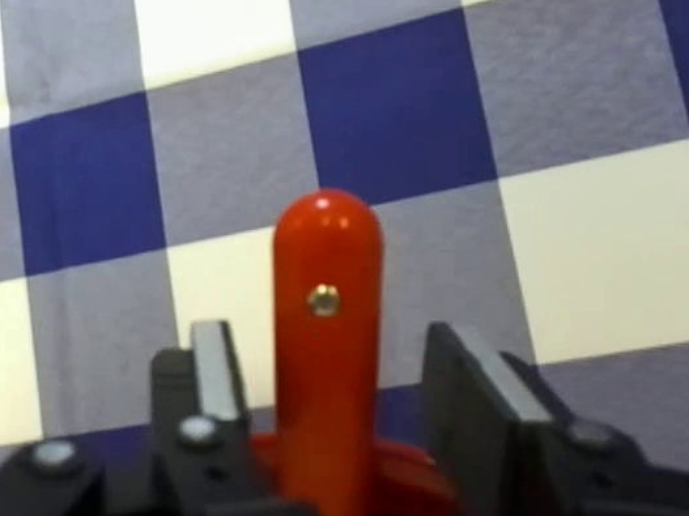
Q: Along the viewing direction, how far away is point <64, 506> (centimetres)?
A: ~10.4 cm
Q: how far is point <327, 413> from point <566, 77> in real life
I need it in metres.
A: ~0.117 m
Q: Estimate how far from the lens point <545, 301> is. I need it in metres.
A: ~0.230 m
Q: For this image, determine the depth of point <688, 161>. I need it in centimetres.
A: ~23.1 cm
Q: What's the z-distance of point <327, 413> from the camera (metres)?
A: ~0.158 m
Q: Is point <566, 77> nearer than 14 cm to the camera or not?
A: no
